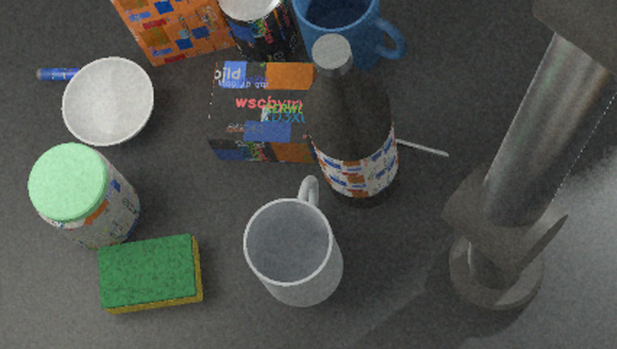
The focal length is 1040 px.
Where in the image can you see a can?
(258, 13)

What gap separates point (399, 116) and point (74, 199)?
34.8 centimetres

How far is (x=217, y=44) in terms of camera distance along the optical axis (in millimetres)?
1136

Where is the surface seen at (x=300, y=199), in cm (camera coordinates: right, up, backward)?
(-0.8, -2.3, -99.3)

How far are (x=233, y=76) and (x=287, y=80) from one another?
0.186ft

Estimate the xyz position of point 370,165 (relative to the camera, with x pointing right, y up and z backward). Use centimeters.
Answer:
(5.6, 0.8, -95.2)

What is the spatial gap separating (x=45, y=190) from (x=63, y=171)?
0.98 inches

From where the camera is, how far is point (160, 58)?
3.737 ft

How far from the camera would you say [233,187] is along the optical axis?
1.097m

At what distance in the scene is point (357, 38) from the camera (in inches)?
40.88

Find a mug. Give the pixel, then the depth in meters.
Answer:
(294, 248), 1.064 meters

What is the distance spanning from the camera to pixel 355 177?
973 millimetres

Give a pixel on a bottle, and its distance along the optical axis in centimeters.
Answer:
(351, 126), 87.8 centimeters

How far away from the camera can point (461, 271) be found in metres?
1.003

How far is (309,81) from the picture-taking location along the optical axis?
1054mm

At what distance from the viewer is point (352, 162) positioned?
3.065 feet
